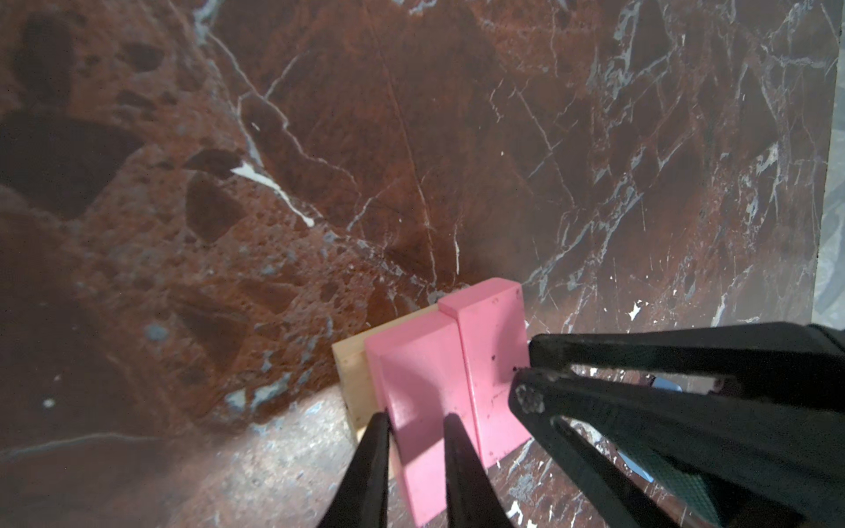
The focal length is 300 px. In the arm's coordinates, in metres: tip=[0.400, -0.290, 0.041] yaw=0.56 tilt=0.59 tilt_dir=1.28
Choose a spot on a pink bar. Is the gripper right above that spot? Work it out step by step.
Pink bar: at (485, 309)
Going straight down, the gripper lands at: (418, 434)
Error right in the image ~ 0.025 m
Error up in the image ~ 0.035 m
Image right, in the arm's axes = (cos(yaw), sin(yaw)) = (cos(0.56), sin(0.56)) = (0.847, 0.531)
Image up, in the arm's axes = (-sin(yaw), cos(yaw)) = (-0.531, 0.847)
Move = error right * image right + error up * image up = 0.025 * (0.847, 0.531) + 0.035 * (-0.531, 0.847) = (0.003, 0.043) m
Goal = tip + move = (0.400, -0.290) + (0.003, 0.043) = (0.403, -0.247) m
Distance to move = sqrt(0.003**2 + 0.043**2) = 0.043 m
Lined up (within 0.02 m)? 0.043 >= 0.02, so no
